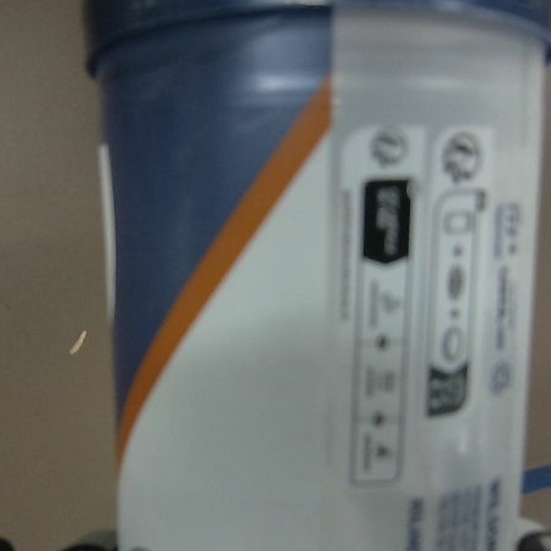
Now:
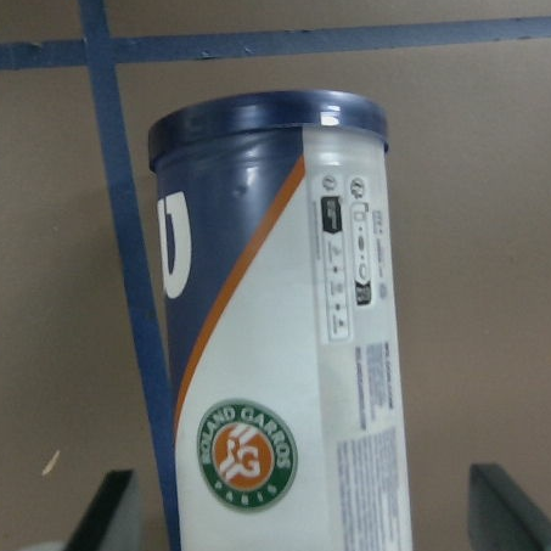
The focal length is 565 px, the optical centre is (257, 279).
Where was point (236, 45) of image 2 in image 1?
out of view
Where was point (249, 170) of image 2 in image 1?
moved
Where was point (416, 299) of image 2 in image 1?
hidden
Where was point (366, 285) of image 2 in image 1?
moved
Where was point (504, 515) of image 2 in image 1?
on the gripper
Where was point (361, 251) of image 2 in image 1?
moved
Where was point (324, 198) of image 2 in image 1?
moved
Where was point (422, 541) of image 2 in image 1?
hidden
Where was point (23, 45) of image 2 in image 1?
out of view
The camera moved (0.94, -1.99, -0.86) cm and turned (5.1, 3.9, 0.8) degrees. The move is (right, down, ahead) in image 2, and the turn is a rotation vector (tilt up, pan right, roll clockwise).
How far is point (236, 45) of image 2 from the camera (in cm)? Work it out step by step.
Same point in image 1: out of view, so can't triangulate
Estimated depth: about 22.5 cm
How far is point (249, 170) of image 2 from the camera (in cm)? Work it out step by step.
Same point in image 1: it moved, so can't triangulate
Estimated depth: about 14.9 cm
